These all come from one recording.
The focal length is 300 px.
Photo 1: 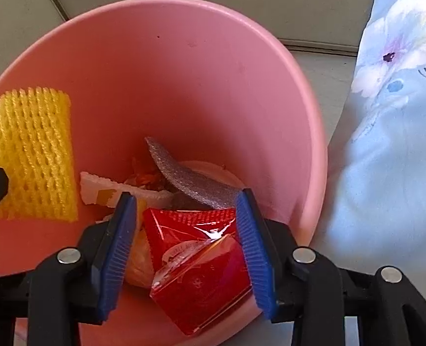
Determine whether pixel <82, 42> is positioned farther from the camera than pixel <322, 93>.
No.
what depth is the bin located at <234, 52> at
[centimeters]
From the lens, the bin located at <234, 52> is about 18.3 centimetres away.
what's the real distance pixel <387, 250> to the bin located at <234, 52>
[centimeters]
Measured in 3D, the distance from pixel <387, 250> to the bin located at <234, 52> is 14.6 centimetres.
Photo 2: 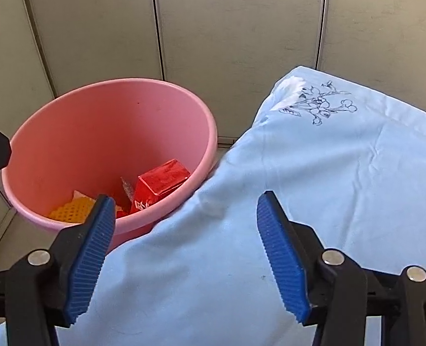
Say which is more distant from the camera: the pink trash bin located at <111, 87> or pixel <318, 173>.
Comparing how far the pink trash bin located at <111, 87> and pixel <318, 173> are from the camera, the farther is the pink trash bin located at <111, 87>.
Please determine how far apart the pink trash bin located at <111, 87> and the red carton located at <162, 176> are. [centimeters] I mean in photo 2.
The straight-line distance between the pink trash bin located at <111, 87> and the red carton located at <162, 176> is 18.0 centimetres.
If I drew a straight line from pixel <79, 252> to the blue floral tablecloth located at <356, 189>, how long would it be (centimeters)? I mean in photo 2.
Measured in 3D, the distance from pixel <79, 252> to the blue floral tablecloth located at <356, 189> is 23.4 centimetres.
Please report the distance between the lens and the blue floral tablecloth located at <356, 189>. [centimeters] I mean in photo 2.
The distance from the camera to the blue floral tablecloth located at <356, 189> is 24.8 centimetres.
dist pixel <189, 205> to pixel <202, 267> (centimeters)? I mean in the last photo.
As the crow flies, pixel <189, 205> to pixel <202, 267> is 5.0 centimetres.
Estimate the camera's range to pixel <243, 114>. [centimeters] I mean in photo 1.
Measured from the camera, pixel <243, 114> is 22.9 centimetres away.
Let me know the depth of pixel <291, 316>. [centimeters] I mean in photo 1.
Relative to the camera, pixel <291, 316> sits at a depth of 7.2 centimetres.
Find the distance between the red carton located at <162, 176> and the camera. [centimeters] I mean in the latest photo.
The distance from the camera to the red carton located at <162, 176> comes out to 24.2 centimetres.
